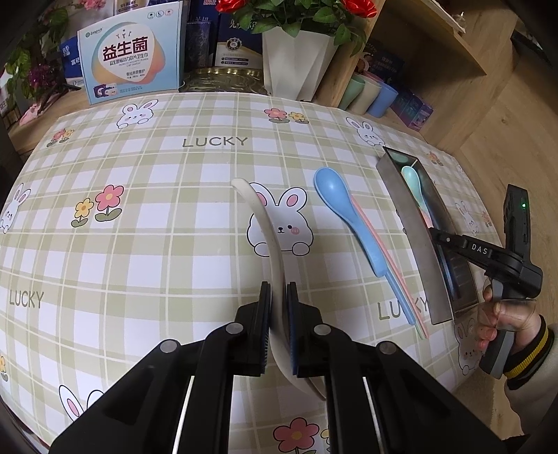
How far back from the lens is the point at column 248, row 177 in cm? Reply in plain English.

The distance between the camera and the point at column 248, row 177 comes out to 25.3 cm.

For this image, is the point at column 300, row 217 less than 10 cm away from the camera?

no

Estimate the true distance between the point at column 205, row 181 and the point at column 300, row 217. Use cm. Reply in plain English.

As the crow flies, the point at column 205, row 181 to the point at column 300, row 217 is 11.8 cm.

Depth reading at the point at column 106, row 215 in cm? Reply in plain English.

The camera is separated from the point at column 106, row 215 by 18.5 cm.

Which object, the point at column 356, row 293 or the point at column 130, row 307, has more distance to the camera? Reply in plain English.

Between the point at column 356, row 293 and the point at column 130, row 307, the greater distance from the camera belongs to the point at column 356, row 293.

Depth order question: does the point at column 205, row 181 come after the point at column 127, row 235 going away from the camera?

yes

Please estimate how far the point at column 106, row 215 lies from the point at column 248, row 177. Use cm. Reply in plain English.

The segment joining the point at column 106, row 215 and the point at column 248, row 177 has a length of 17.8 cm.

